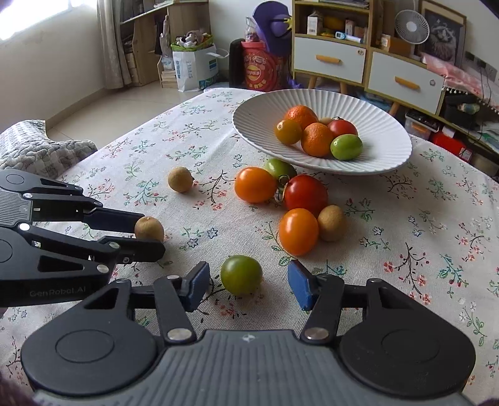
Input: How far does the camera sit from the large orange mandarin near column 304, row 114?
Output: 24.0 cm
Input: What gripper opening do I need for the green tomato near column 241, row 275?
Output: 2.7 cm
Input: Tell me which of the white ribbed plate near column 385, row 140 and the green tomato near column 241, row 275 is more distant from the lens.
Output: The white ribbed plate
